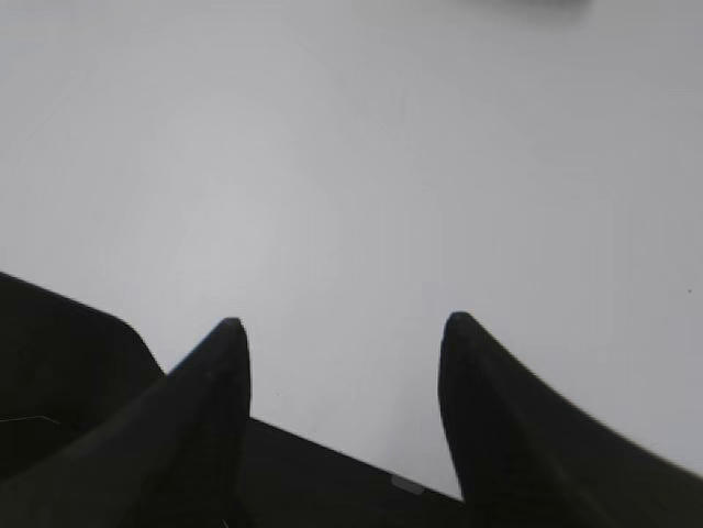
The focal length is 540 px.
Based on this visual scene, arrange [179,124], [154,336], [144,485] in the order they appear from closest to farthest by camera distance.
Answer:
[144,485], [154,336], [179,124]

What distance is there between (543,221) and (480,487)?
11.55 inches

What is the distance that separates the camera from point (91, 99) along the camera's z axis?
1.205 feet

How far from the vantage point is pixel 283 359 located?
1.034 ft

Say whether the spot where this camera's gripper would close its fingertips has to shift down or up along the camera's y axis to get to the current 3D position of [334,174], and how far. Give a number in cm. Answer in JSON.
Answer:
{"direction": "up", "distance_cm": 7.3}

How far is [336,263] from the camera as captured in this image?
0.340m

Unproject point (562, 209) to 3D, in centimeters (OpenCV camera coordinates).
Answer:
(14.3, -2.4, 36.9)

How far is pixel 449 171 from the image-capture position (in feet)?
1.221

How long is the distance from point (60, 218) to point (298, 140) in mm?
157

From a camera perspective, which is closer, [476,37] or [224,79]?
[224,79]

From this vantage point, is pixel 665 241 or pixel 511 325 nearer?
pixel 511 325

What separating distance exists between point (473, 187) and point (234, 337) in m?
0.290

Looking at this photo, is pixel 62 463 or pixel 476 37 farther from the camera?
pixel 476 37

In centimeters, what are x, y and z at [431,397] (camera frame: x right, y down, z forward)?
(4.5, 8.9, 31.4)

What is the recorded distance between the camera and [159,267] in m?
0.329

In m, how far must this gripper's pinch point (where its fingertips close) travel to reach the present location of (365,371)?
0.202

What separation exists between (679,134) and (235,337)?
1.339 feet

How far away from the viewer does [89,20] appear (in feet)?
1.283

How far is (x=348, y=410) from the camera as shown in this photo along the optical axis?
30.8 centimetres

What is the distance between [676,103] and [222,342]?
1.404ft

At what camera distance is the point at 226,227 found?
1.123 feet

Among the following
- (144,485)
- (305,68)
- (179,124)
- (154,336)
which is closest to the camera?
(144,485)

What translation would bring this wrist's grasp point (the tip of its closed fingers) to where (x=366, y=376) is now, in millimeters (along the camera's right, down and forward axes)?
(9, 52, 194)

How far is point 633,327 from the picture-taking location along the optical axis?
0.342 metres

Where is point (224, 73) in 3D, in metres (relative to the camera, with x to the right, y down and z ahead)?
(-0.092, -0.121, 0.385)

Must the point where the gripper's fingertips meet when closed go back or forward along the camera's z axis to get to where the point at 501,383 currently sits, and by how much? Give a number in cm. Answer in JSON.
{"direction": "back", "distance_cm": 3.2}

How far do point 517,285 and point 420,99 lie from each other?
0.151m
